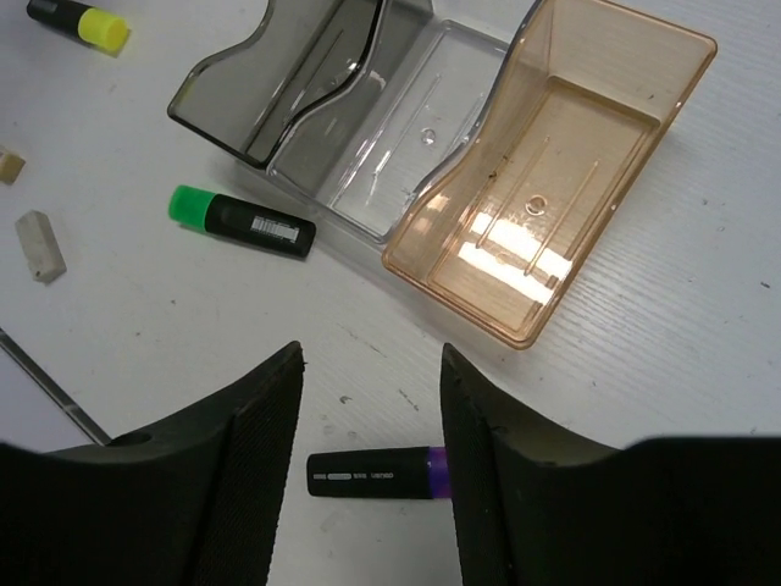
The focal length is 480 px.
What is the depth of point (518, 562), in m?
0.07
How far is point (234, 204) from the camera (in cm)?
31.3
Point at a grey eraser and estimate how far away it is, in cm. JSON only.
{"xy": [33, 228], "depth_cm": 36.0}
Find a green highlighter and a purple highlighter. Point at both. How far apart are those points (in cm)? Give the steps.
Green highlighter: at (208, 213), depth ≈ 31.5 cm
Purple highlighter: at (405, 473), depth ≈ 25.7 cm
Difference across the image ≈ 19.8 cm
Depth difference = 31.5 − 25.7 = 5.8 cm
Distance = √(difference across the image² + depth difference²) = √(19.8² + 5.8²) = 20.6 cm
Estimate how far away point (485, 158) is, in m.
0.27
